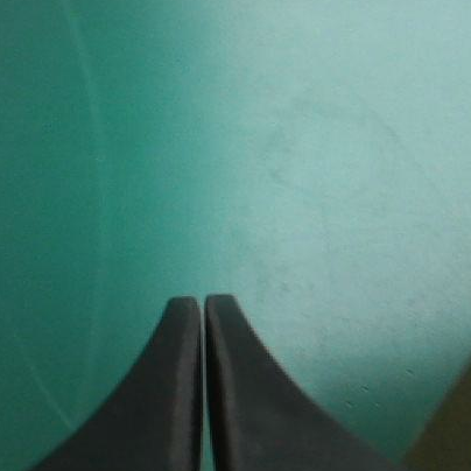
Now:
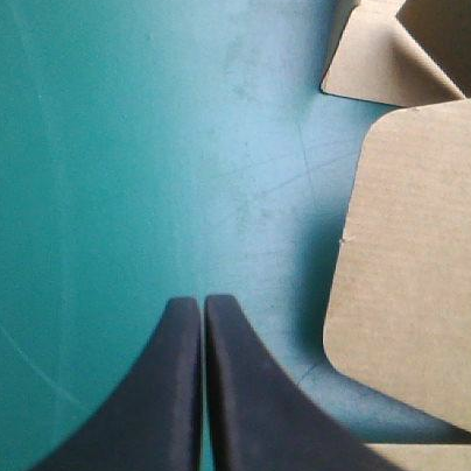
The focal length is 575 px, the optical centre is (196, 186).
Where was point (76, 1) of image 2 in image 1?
[140, 81]
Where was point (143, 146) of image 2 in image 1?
[182, 212]
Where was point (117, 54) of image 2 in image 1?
[169, 129]
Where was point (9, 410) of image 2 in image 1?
[24, 442]
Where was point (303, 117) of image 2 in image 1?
[329, 205]
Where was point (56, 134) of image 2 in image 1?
[106, 192]
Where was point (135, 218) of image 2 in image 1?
[166, 276]
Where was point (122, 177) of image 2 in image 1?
[159, 237]
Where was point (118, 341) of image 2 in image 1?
hidden
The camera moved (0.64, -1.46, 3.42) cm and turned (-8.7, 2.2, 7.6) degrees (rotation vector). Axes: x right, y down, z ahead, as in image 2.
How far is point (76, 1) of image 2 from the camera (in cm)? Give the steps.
Match in image 1: (140, 81)
Lens distortion: small
Without the rotation = (140, 81) rotated by (8.7, -2.2, -7.6) degrees = (95, -3)
Shift in x = 95 - 76 = 19 px
Pixels from centre = 95 - 196 = -101 px
Depth = (focal length * move right - pixels from centre * move ahead) / shift = (575 * 0.64 - (-101) * 3.42) / 19 = (368 - (-345.42)) / 19 = 713.42 / 19 = 37.5 cm
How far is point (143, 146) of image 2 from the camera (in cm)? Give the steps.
Match in image 1: (182, 212)
Lens distortion: small
Without the rotation = (182, 212) rotated by (8.7, -2.2, -7.6) degrees = (158, 128)
Shift in y = 128 - 146 = -18 px
Pixels from centre = 128 - 186 = -58 px
Depth = (focal length * move down - pixels from centre * move ahead) / shift = (575 * (-1.46) - (-58) * 3.42) / (-18) = (-839.5 - (-198.36)) / (-18) = -641.14 / (-18) = 35.6 cm
